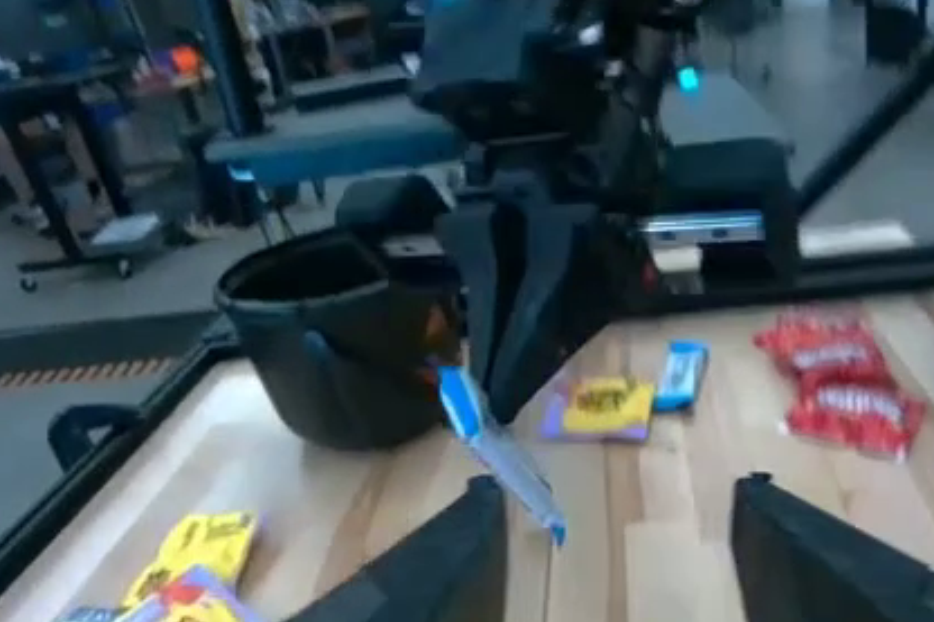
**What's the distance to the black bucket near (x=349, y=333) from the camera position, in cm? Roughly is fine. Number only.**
48

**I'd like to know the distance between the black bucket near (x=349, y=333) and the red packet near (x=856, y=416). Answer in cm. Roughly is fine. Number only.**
35

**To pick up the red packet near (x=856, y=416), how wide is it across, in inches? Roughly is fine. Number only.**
3

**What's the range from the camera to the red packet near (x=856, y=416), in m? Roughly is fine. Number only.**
0.49

